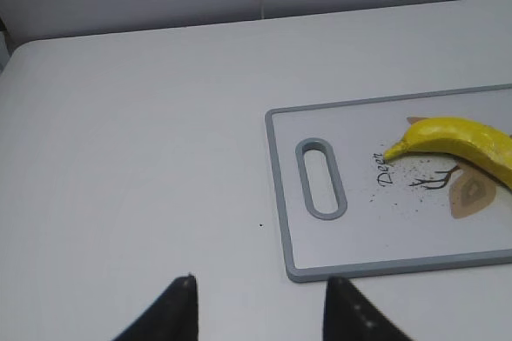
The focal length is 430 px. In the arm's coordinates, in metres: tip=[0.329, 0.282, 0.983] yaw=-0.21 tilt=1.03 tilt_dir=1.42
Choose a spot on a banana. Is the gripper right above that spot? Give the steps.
Banana: at (464, 138)
Spot straight below the gripper: below the picture
Offset right in the picture: about 0.175 m
Offset up in the picture: about 0.238 m
Picture right, in the arm's axes = (cos(yaw), sin(yaw)) = (cos(-0.21), sin(-0.21)) = (0.978, -0.208)
Picture up, in the arm's axes = (-sin(yaw), cos(yaw)) = (0.208, 0.978)
Move = offset right * picture right + offset up * picture up = 0.175 * (0.978, -0.208) + 0.238 * (0.208, 0.978) = (0.221, 0.196) m
Goal = tip + move = (0.329, 0.282) + (0.221, 0.196) = (0.550, 0.478) m
Length of the move = sqrt(0.221^2 + 0.196^2) = 0.295 m
Lined up (within 0.02 m)? 0.295 >= 0.02, so no
